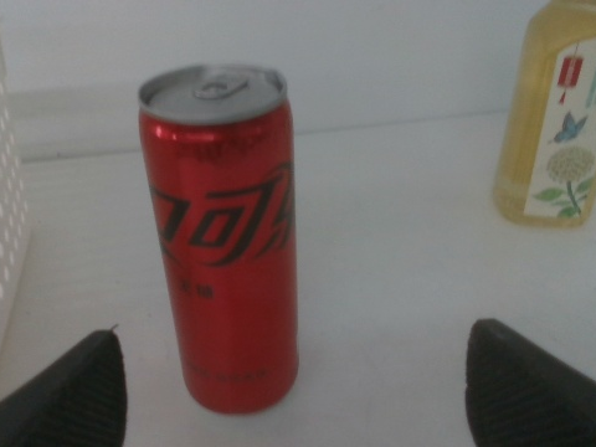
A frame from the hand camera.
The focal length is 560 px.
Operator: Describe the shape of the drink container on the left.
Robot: It is a tall, slim cylinder.
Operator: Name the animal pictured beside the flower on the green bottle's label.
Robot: The bottle is pale yellow rather than green, and its label shows a blue butterfly above the flower.
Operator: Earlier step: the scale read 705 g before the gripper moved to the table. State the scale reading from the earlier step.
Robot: 705 g
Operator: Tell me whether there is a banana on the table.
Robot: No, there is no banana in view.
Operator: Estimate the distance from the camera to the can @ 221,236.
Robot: About 19.0 centimeters from the camera.
